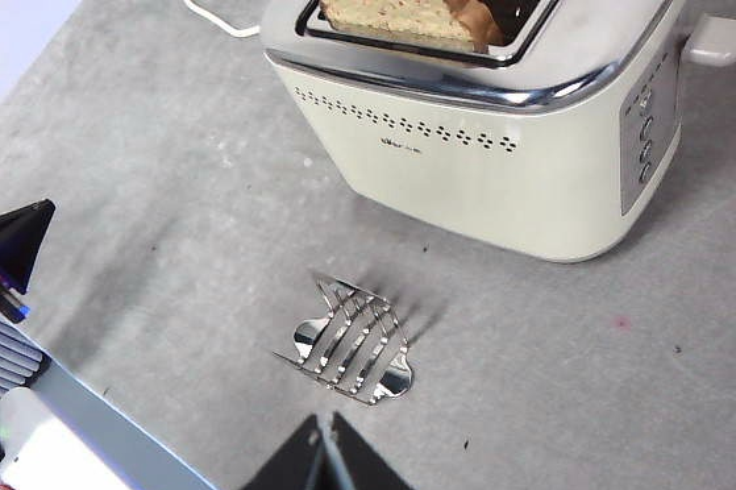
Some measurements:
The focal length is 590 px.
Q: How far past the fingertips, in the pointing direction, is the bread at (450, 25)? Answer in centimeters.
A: 24.2 cm
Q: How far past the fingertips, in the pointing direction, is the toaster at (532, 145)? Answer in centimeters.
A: 22.0 cm
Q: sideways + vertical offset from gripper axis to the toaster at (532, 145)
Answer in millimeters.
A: 109 mm right / 41 mm up
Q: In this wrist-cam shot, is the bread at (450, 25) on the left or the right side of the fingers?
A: right
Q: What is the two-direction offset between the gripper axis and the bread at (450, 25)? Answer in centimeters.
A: 6.5 cm right / 10.0 cm up
